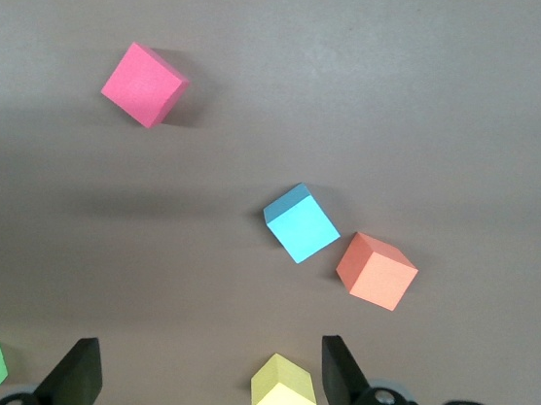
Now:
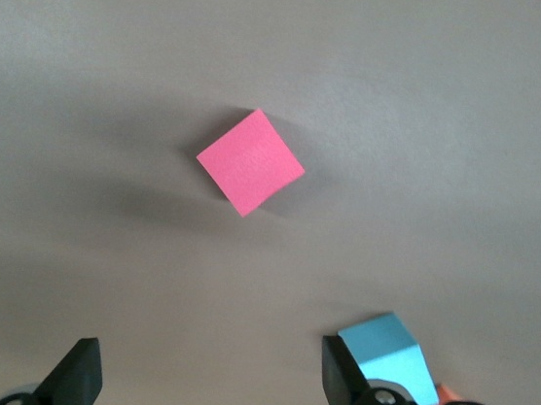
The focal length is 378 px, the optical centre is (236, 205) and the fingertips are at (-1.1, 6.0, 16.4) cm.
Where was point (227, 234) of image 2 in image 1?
[147, 148]
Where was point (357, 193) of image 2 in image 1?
[243, 93]
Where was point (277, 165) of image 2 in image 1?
[161, 82]
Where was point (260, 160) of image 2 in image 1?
[147, 82]
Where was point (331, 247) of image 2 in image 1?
[233, 141]
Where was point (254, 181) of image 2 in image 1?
[147, 98]
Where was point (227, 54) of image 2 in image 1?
[110, 10]
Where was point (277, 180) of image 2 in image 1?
[164, 93]
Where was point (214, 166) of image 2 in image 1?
[115, 95]
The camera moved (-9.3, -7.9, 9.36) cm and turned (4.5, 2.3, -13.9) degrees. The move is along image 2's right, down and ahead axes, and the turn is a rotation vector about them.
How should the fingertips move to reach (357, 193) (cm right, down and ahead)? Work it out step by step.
Match in image 1: (243, 93)
Lens distortion: small
With the camera's turn undone = (243, 93) rotated by (-4.5, -2.3, 13.9) degrees = (251, 127)
Parallax in x = 251 − 357 = -106 px
Pixels from centre = 251 − 236 = 15 px
Depth = (focal length × move right − pixels from centre × move ahead) ÷ parallax = (378 × (-9.3) − 15 × 9.36) ÷ (-106) = (-3515.4 − 140.4) ÷ (-106) = -3655.8 ÷ (-106) = 34.5 cm
Right of the camera = (x − centre x) × depth ÷ focal length = (357 − 236) × 34.5 ÷ 378 = 11.0 cm
Down from the camera = (y − centre y) × depth ÷ focal length = (193 − 205) × 34.5 ÷ 378 = -1.1 cm
From the fingertips = (right, down, depth) − fingertips = (11.0, -1.1, 34.5) − (-1.1, 6.0, 16.4) = (12.1, -7.1, 18.1) cm
Between the fingers? no
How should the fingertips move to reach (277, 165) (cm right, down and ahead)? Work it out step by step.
Match in image 1: (161, 82)
Lens distortion: small
With the camera's turn undone = (161, 82) rotated by (-4.5, -2.3, 13.9) degrees = (175, 97)
Parallax in x = 175 − 277 = -102 px
Pixels from centre = 175 − 236 = -61 px
Depth = (focal length × move right − pixels from centre × move ahead) ÷ parallax = (378 × (-9.3) − (-61) × 9.36) ÷ (-102) = (-3515.4 − (-570.96)) ÷ (-102) = -2944.44 ÷ (-102) = 28.9 cm
Right of the camera = (x − centre x) × depth ÷ focal length = (277 − 236) × 28.9 ÷ 378 = 3.1 cm
Down from the camera = (y − centre y) × depth ÷ focal length = (165 − 205) × 28.9 ÷ 378 = -3.1 cm
From the fingertips = (right, down, depth) − fingertips = (3.1, -3.1, 28.9) − (-1.1, 6.0, 16.4) = (4.2, -9.1, 12.5) cm
Between the fingers? no
